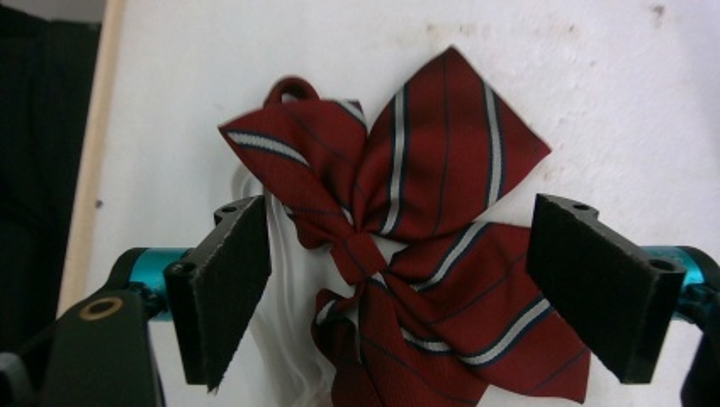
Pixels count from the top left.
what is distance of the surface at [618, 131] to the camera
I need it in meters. 0.166 meters.
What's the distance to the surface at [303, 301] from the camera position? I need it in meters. 0.138 meters.
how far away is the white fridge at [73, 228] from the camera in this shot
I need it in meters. No white fridge in this image.
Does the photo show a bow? Yes.
